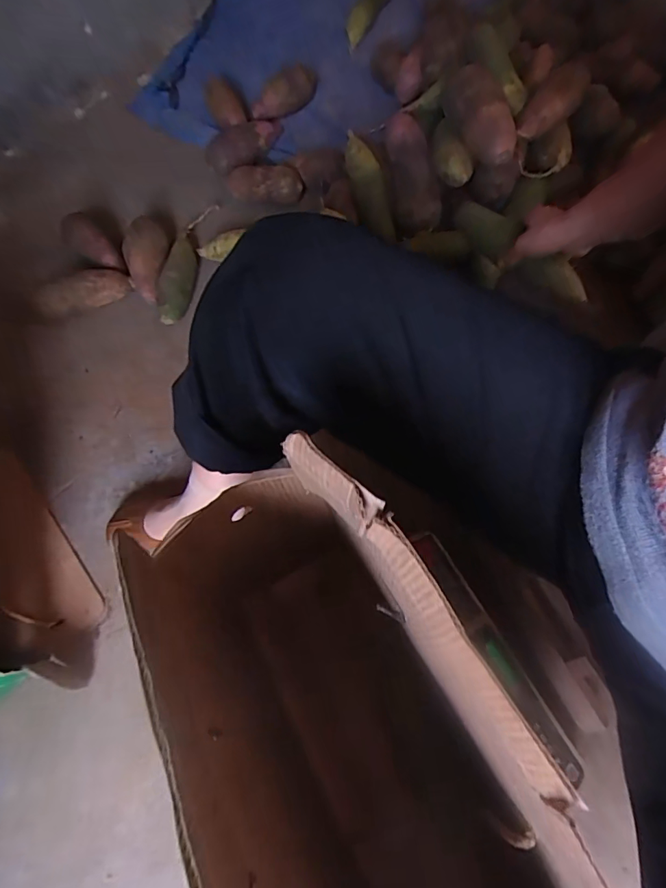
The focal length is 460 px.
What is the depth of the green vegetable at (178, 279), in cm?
81.4
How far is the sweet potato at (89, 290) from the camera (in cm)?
80.4
